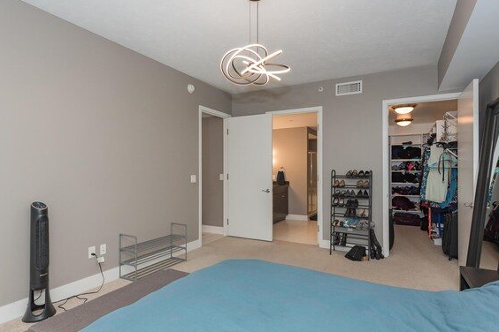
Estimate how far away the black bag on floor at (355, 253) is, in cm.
428.9
